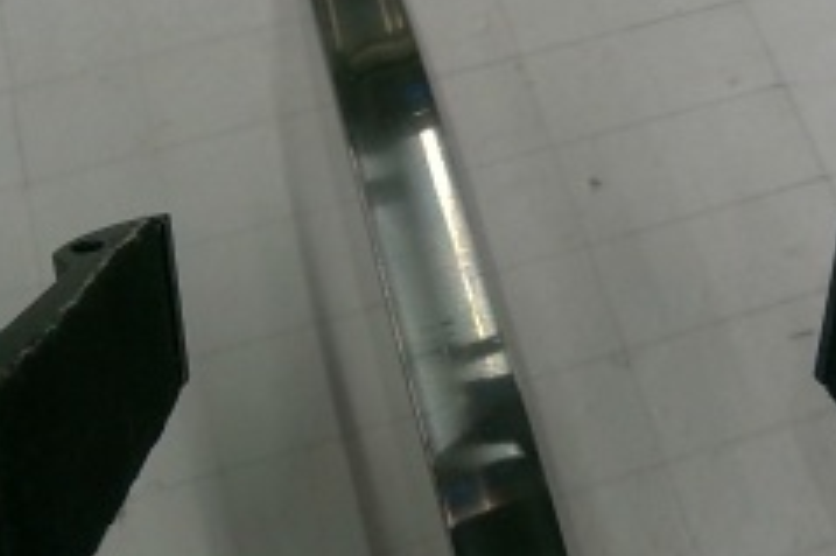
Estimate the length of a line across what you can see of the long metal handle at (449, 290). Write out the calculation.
True size ≈ 1.8 cm
Endpoints: (389, 307), (487, 280)
Apparent size = sqrt((487 - 389)^2 + (307 - 280)^2) = 102 px
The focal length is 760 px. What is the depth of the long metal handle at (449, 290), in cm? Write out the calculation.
Depth = focal length * true size / apparent size = 760 * 1.8 / 102 = 13.4 cm
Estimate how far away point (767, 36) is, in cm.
15.1
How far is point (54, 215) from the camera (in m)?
0.138
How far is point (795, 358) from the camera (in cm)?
13.3
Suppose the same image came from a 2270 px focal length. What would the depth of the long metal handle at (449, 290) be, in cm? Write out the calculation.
Depth = focal length * true size / apparent size = 2270 * 1.8 / 102 = 40.1 cm
